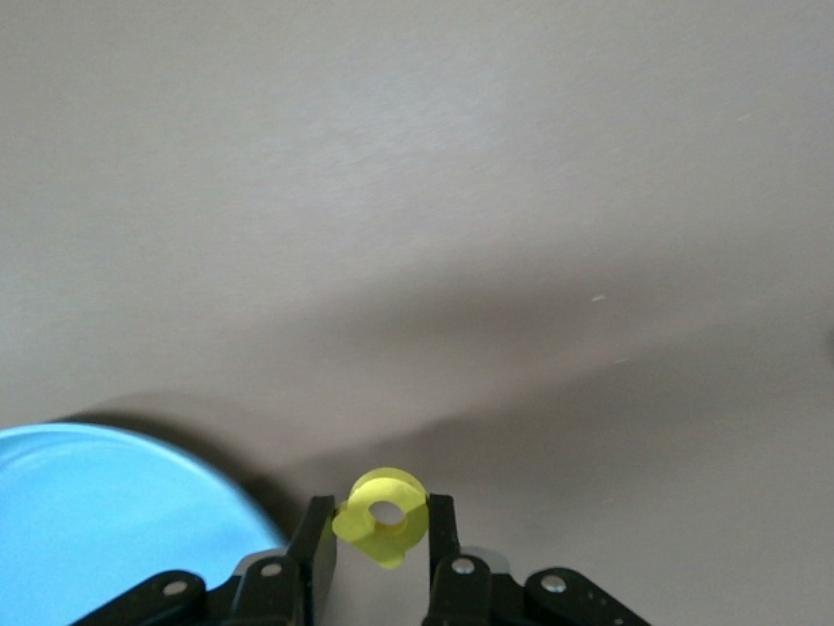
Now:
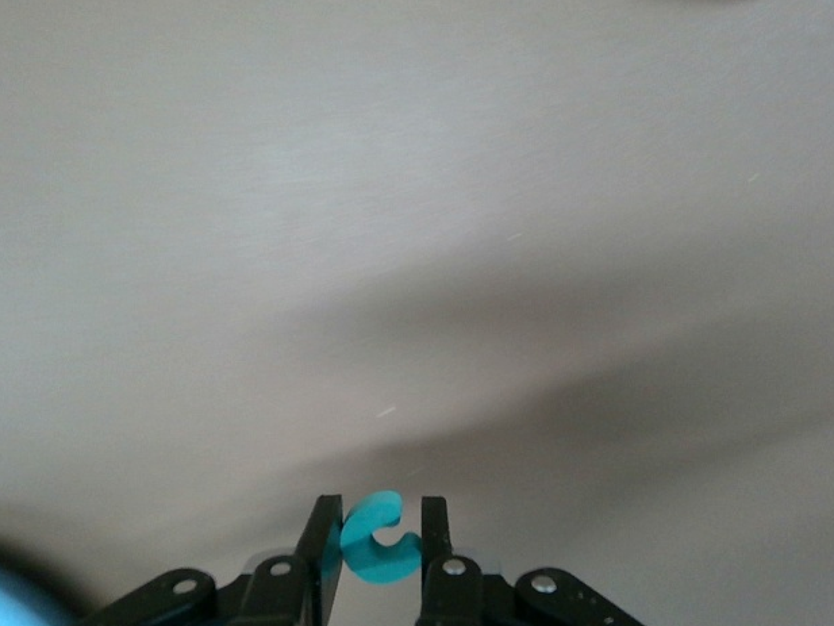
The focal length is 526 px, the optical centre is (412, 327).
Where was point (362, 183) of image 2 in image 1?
[588, 60]
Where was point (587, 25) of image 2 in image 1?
out of view
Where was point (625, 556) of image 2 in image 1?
[819, 459]
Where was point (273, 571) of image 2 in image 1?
on the gripper
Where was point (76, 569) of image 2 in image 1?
[250, 466]
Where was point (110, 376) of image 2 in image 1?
[304, 261]
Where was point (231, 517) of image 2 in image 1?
[417, 412]
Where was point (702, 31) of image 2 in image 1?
out of view
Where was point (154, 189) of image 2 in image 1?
[371, 63]
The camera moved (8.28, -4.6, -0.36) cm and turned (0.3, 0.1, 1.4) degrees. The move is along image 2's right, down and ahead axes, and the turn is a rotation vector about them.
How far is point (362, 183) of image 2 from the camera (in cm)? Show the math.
In image 1: (588, 60)
Lens distortion: small
Without the rotation = (588, 60) rotated by (-0.3, -0.1, -1.4) degrees = (580, 59)
Shift in x = 580 - 362 = 218 px
Pixels from centre = 580 - 412 = 168 px
Depth = (focal length * move right - pixels from centre * move ahead) / shift = (526 * 8.28 - 168 * (-0.36)) / 218 = (4355.28 - (-60.48)) / 218 = 4415.76 / 218 = 20.3 cm
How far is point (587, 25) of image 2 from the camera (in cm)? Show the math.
In image 1: out of view, so can't triangulate
Estimated depth ~ 18.6 cm
